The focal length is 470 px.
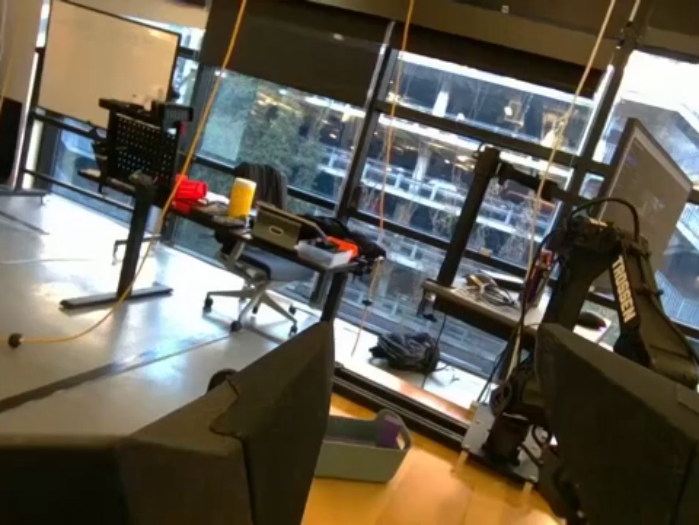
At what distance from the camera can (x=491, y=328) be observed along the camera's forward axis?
119.2 centimetres

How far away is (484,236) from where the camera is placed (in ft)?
11.002

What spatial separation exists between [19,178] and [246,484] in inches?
205.98

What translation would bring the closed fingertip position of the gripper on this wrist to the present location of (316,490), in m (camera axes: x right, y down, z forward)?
(-0.059, 0.262, 0.475)

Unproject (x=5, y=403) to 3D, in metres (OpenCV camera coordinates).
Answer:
(-1.284, 0.528, 1.863)

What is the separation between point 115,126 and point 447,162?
216.3cm

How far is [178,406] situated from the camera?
7.031ft

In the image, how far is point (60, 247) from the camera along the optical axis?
3.554m

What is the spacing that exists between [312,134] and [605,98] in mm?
2178

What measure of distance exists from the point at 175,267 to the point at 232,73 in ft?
5.550

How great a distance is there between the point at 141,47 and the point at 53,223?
1587mm

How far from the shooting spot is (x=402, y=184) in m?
3.627

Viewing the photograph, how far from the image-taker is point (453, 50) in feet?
10.749

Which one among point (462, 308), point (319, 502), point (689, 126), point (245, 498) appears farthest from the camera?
point (689, 126)

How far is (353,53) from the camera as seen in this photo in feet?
11.634

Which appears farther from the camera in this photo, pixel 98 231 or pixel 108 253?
pixel 98 231

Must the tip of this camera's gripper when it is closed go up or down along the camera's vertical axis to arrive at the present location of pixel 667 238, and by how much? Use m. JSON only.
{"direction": "up", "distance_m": 0.089}

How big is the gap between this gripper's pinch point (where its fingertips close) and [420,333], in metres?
3.351

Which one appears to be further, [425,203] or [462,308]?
[425,203]

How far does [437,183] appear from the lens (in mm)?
3525

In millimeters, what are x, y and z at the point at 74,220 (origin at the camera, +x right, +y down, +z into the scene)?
(-2322, -352, 4205)

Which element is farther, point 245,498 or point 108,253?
point 108,253

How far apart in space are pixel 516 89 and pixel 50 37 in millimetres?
3904

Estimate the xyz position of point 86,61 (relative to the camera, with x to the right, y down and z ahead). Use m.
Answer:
(-2.184, -1.674, 4.127)

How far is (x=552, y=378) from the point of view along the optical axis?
0.295 ft

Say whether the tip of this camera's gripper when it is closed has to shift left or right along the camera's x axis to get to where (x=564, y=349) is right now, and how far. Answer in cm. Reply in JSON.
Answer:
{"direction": "right", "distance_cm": 2.1}

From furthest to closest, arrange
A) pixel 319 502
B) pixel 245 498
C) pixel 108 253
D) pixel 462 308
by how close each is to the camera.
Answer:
pixel 108 253, pixel 462 308, pixel 319 502, pixel 245 498
